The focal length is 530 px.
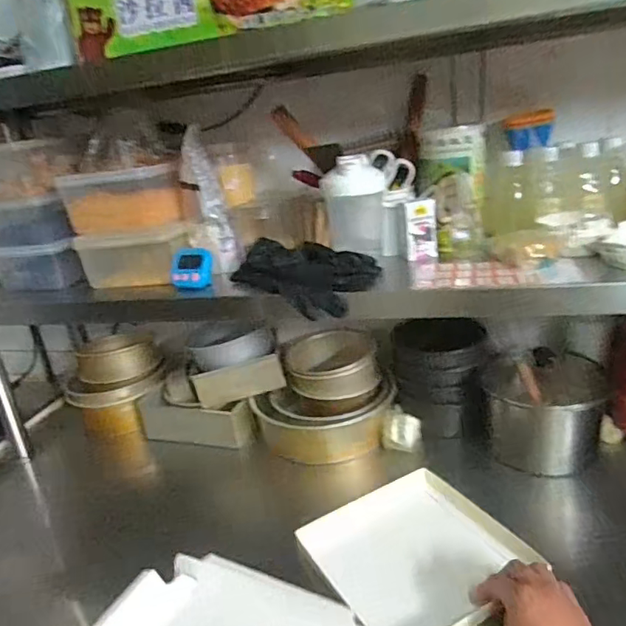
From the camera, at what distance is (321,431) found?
0.892 m

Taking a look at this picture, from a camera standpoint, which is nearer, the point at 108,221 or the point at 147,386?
the point at 108,221

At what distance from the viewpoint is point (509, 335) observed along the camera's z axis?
92.8 centimetres

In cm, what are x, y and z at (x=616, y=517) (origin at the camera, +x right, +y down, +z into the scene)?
(48.4, 32.6, 84.1)

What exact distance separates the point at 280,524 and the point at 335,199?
2.057 feet

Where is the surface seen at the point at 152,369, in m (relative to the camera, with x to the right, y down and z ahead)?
(-0.331, 0.116, 1.088)

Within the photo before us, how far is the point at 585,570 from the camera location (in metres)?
0.845

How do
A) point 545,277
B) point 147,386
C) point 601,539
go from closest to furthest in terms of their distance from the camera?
point 545,277, point 601,539, point 147,386

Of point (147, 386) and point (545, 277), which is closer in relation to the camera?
point (545, 277)

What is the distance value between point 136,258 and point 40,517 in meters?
0.612

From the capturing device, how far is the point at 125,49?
706 millimetres

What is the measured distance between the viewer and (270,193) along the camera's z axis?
3.213 ft

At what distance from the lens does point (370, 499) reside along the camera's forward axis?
0.754 meters

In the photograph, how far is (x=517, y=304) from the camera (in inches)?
35.79

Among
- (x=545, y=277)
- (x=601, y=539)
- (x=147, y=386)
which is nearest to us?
(x=545, y=277)

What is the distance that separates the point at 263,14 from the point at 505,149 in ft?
1.317

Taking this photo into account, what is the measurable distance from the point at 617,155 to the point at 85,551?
1.249m

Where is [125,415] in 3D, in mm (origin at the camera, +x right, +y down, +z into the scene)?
(-361, 199, 1018)

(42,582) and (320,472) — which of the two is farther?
(42,582)

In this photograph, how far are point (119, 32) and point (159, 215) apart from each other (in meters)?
0.258

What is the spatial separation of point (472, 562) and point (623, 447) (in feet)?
1.109

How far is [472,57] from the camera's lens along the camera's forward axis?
0.816 m

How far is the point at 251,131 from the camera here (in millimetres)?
944
